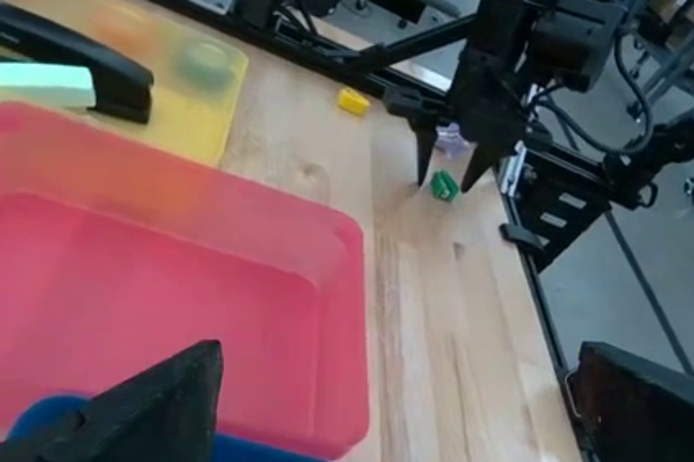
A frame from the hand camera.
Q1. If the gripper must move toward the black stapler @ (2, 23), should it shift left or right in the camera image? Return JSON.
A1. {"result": "left"}

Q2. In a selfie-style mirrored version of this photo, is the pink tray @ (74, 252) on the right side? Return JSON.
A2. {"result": "yes"}

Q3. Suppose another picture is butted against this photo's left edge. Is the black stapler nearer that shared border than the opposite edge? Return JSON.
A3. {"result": "yes"}

